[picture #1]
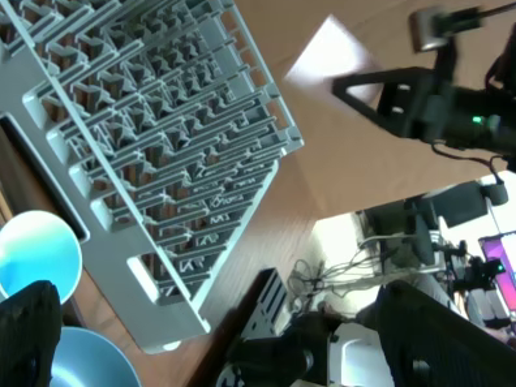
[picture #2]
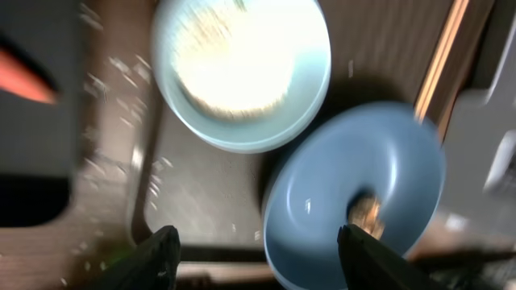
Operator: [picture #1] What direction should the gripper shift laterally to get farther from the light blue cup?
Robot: Right.
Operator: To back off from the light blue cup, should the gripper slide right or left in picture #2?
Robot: Left.
